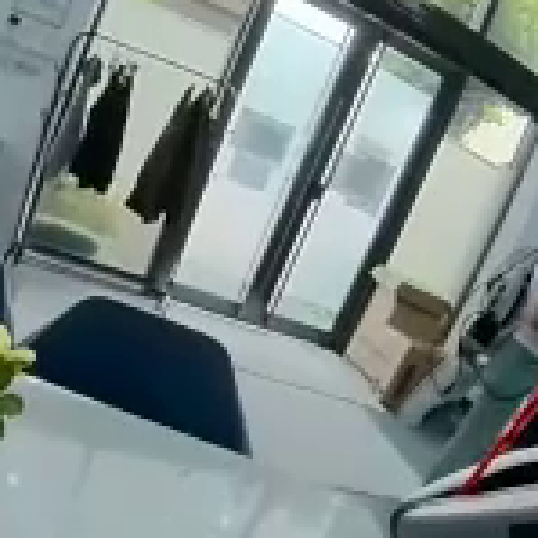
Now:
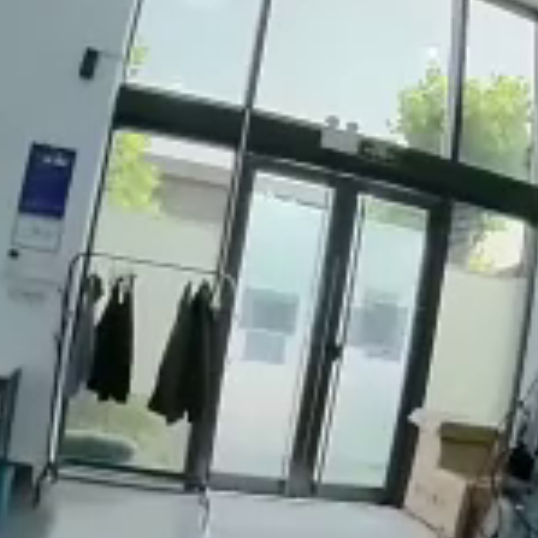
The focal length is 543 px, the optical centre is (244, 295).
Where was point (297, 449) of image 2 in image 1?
[259, 278]
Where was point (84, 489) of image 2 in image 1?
[45, 275]
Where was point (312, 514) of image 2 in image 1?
[261, 342]
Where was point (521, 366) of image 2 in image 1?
[487, 252]
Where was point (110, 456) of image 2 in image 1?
[75, 248]
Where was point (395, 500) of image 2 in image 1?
[339, 346]
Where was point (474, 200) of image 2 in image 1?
[490, 81]
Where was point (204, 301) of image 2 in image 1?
[202, 108]
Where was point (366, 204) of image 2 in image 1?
[384, 53]
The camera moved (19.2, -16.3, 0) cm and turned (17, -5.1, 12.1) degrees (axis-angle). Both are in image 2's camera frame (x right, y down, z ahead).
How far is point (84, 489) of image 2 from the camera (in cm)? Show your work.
In image 1: (45, 275)
Lens distortion: too large to triangulate
Depth by eye ≈ 381.2 cm
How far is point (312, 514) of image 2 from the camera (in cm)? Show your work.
In image 1: (261, 342)
Lens distortion: too large to triangulate
Depth by eye ≈ 414.3 cm
